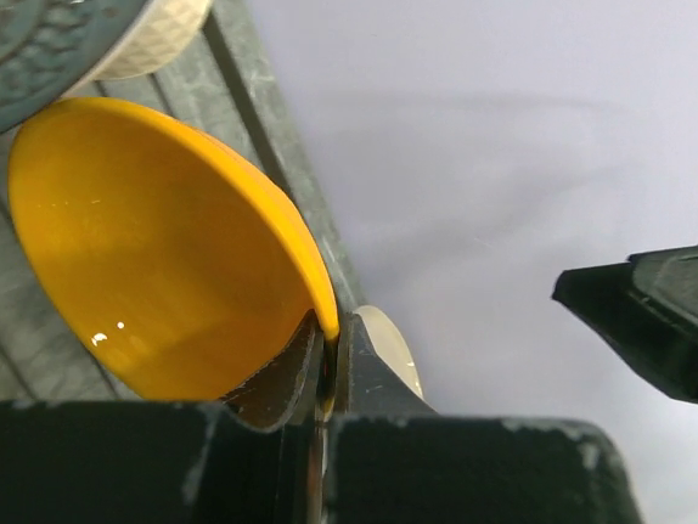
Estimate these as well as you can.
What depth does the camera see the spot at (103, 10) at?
approximately 11.1 cm
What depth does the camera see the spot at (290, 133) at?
approximately 51.2 cm
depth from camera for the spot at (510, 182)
approximately 51.0 cm
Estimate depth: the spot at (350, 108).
approximately 53.9 cm
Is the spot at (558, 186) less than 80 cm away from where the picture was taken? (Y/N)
Y
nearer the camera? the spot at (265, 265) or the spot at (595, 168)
the spot at (265, 265)
